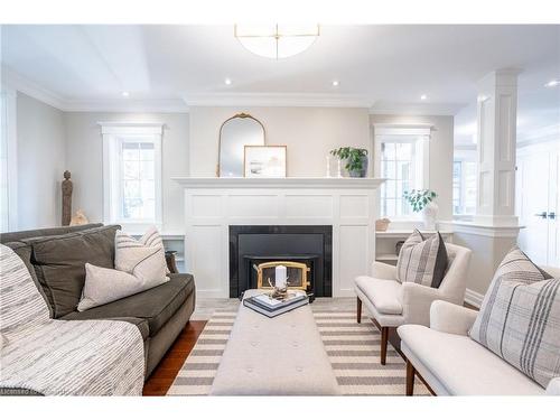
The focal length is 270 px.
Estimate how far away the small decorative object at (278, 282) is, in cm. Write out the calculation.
Edges: (283, 265), (277, 299)
Physical size ≈ 25.0 cm
Apparent size = √((283 − 277)² + (299 − 265)²) = 35 px
Distance = focal length × physical size ÷ apparent size = 270 × 25.0 ÷ 35 = 192.9 cm
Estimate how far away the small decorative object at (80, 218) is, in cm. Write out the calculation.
Edges: (69, 221), (88, 221)
Physical size ≈ 26.1 cm
Apparent size = 88 − 69 = 19 px
Distance = focal length × physical size ÷ apparent size = 270 × 26.1 ÷ 19 = 370.9 cm
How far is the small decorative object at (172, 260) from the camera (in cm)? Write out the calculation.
Edges: (170, 250), (172, 273)
Physical size ≈ 23.6 cm
Apparent size = √((172 − 170)² + (273 − 250)²) = 23 px
Distance = focal length × physical size ÷ apparent size = 270 × 23.6 ÷ 23 = 277.0 cm
